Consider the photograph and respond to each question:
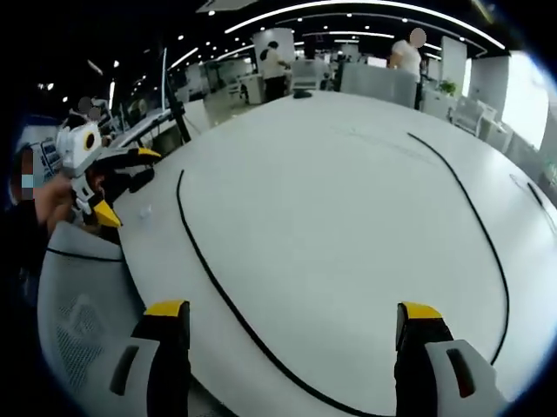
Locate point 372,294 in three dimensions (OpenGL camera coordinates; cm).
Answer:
(9.7, -8.8, -17.4)

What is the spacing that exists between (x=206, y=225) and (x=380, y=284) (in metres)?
0.261

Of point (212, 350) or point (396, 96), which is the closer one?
point (212, 350)

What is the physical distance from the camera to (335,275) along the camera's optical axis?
19.8cm

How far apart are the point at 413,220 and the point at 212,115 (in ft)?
12.752

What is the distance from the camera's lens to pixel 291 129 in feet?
1.625

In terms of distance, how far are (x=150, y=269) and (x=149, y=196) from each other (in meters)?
0.230

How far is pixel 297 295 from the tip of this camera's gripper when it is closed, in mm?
68

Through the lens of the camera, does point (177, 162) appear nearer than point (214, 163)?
No

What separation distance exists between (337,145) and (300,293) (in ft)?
1.126

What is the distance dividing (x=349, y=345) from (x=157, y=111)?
0.790 m

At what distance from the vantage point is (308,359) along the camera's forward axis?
0.453 ft

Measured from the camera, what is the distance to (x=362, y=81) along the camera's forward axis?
793 millimetres

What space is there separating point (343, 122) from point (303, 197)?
1.202 feet

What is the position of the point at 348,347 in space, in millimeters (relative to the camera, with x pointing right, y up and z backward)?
(62, -130, -141)

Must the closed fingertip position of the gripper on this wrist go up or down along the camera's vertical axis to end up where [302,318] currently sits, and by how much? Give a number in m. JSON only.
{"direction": "down", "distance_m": 0.045}

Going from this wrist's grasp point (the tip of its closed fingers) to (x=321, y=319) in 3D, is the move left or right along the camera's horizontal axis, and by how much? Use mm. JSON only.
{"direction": "right", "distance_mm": 33}

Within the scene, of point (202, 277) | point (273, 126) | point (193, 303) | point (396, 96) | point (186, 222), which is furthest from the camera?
point (396, 96)

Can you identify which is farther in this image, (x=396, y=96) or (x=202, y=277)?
(x=396, y=96)

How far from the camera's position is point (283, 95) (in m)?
2.848

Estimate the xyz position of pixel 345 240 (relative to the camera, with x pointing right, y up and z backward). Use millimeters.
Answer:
(78, -32, -229)

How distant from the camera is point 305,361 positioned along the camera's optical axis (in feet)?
0.448

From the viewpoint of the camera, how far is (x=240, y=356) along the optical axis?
14.4 cm

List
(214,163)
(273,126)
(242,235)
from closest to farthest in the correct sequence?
(242,235), (214,163), (273,126)

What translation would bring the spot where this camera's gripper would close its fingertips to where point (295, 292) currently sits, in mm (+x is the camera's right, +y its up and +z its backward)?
(7, -23, -65)

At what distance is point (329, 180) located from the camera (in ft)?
1.032

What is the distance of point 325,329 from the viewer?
15.8cm
